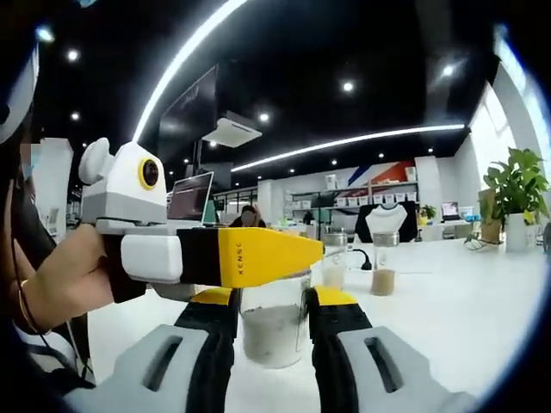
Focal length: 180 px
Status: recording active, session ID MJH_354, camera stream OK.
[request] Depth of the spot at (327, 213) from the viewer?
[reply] 3.93 m
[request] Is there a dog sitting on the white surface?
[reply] No, there is no dog there.
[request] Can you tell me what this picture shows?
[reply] A gripper holds a clear container over a white surface in a bright office, while a person's hand holds a yellow, black and white gripper device alongside.
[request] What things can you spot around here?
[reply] Grippers, clear containers, a potted plant, shelves, a laptop, ceiling lights
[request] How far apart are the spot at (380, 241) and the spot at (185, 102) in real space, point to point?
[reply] 0.98 m
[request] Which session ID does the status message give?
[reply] MJH_354
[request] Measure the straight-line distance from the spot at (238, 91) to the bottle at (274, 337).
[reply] 3.17 m
